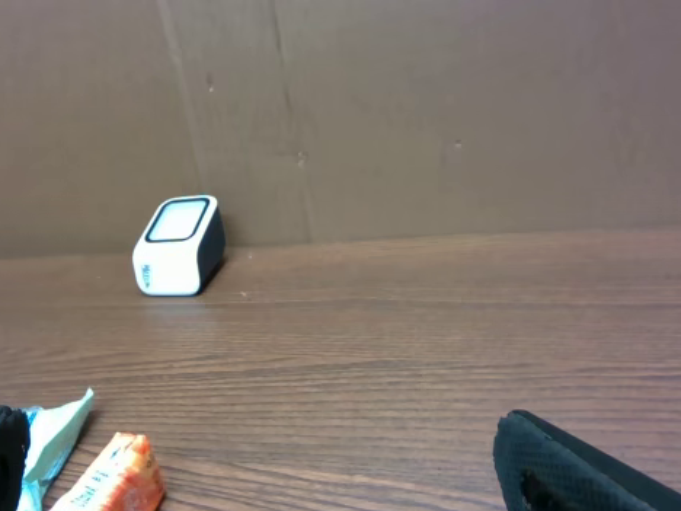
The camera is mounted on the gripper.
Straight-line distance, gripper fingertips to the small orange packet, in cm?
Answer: ~21.6 cm
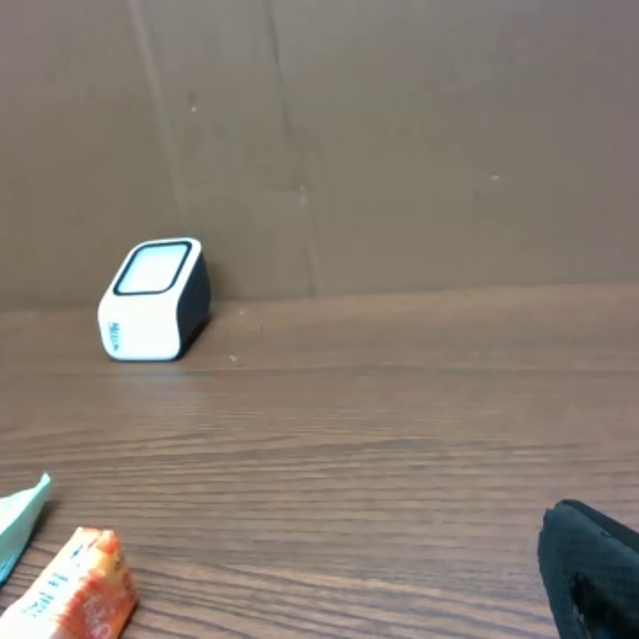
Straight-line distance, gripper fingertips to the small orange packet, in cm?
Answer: ~21.7 cm
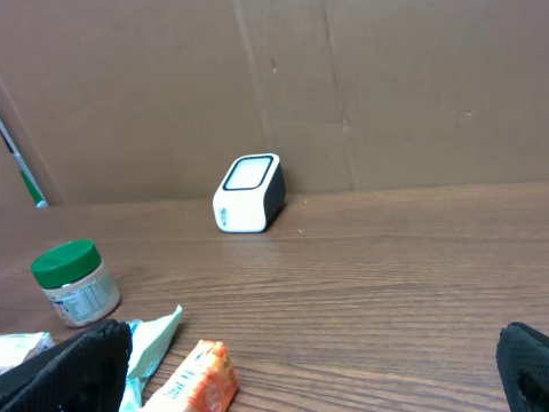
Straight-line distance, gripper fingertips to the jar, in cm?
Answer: ~42.0 cm
